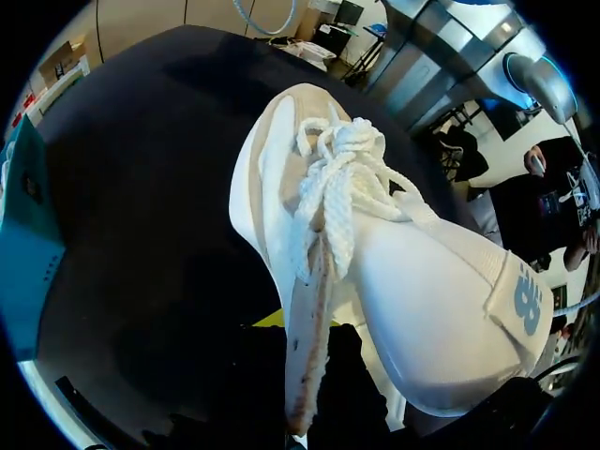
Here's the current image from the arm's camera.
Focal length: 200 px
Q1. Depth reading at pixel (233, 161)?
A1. Estimated at 23.9 cm.

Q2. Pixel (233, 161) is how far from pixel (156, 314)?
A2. I get 20.9 cm.

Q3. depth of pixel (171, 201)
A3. Pixel (171, 201) sits about 20.0 cm away.

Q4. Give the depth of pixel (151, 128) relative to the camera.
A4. It's about 21.5 cm away.

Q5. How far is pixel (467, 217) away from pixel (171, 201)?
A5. Just about 64.8 cm.

